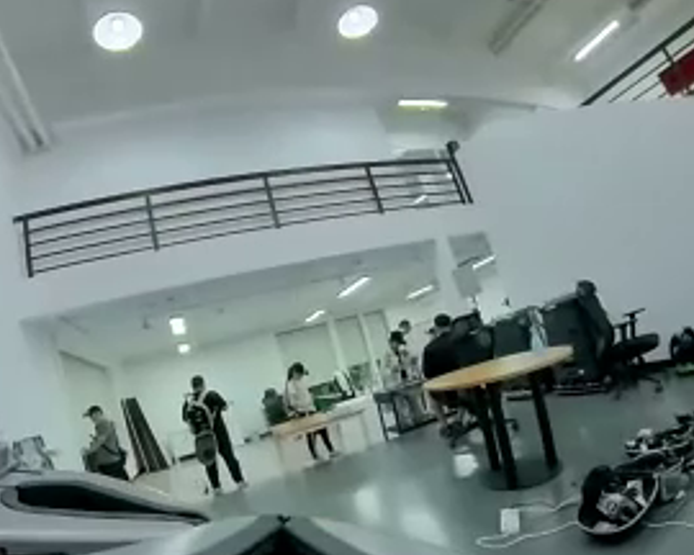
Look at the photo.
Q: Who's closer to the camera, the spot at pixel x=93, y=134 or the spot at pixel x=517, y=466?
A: The spot at pixel x=517, y=466
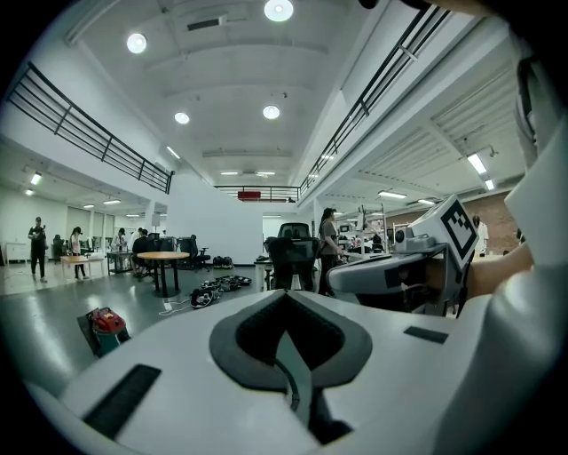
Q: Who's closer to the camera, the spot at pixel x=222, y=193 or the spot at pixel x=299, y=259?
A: The spot at pixel x=299, y=259
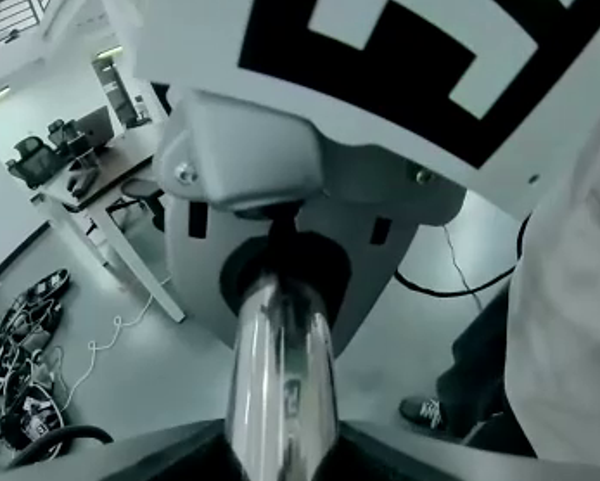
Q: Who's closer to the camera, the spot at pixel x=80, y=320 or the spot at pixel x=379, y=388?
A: The spot at pixel x=379, y=388
